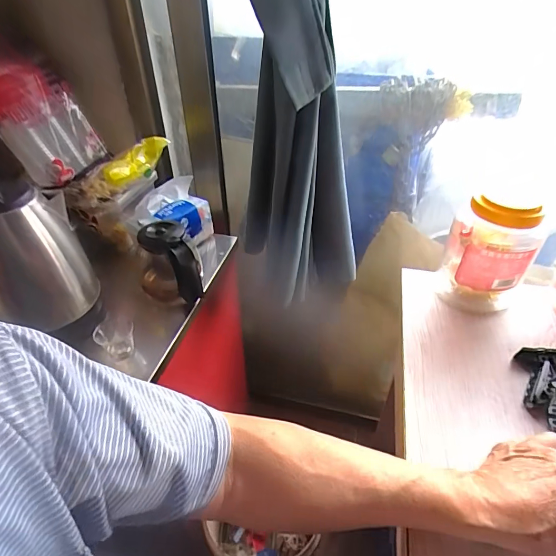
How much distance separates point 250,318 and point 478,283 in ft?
3.049

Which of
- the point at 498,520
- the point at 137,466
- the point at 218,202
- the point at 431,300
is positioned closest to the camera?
the point at 137,466

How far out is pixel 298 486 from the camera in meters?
0.322

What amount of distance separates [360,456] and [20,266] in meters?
0.496

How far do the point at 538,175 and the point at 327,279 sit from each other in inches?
30.39

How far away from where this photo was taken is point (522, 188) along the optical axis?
111.0 centimetres

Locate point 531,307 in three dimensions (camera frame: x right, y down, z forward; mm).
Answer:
(371, 44, 563)

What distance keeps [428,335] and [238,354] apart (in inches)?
27.90

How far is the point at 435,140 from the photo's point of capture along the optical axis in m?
0.870

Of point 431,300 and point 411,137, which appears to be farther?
point 411,137

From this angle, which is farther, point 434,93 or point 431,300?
point 434,93

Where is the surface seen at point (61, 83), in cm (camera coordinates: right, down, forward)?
(-40.3, -36.2, 71.6)

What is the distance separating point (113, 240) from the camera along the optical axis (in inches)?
31.36

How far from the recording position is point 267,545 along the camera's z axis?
36.94 inches

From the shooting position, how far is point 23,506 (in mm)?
206

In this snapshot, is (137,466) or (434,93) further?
(434,93)

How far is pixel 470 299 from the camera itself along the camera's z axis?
55.9 cm

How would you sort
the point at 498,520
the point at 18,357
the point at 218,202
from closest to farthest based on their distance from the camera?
the point at 18,357 < the point at 498,520 < the point at 218,202

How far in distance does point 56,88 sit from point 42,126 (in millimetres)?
79

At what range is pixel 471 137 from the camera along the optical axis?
36.43 inches

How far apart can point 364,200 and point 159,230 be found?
0.482 metres

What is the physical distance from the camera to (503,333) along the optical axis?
1.750 feet

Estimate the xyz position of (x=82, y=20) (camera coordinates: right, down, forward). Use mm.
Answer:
(-371, -489, 729)
